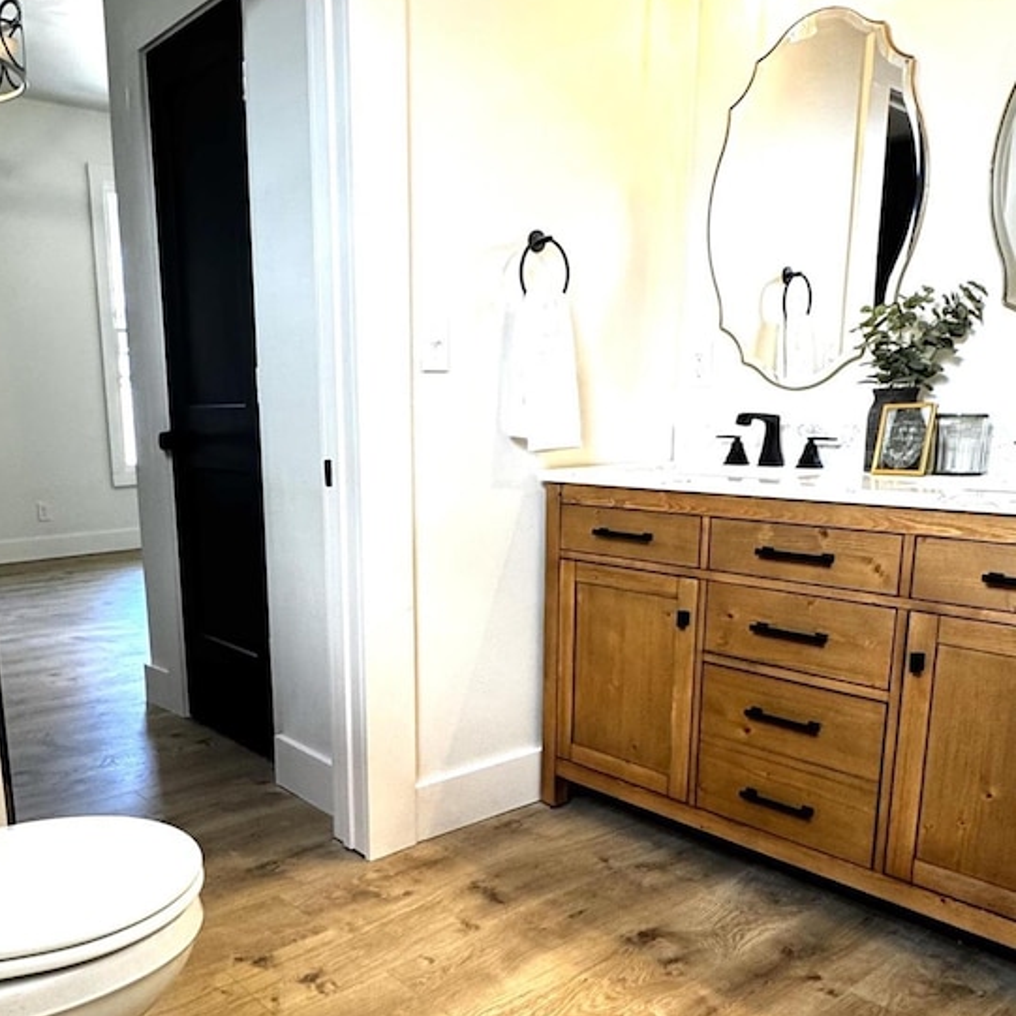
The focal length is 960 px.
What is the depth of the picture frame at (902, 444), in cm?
205.9
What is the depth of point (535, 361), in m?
2.20
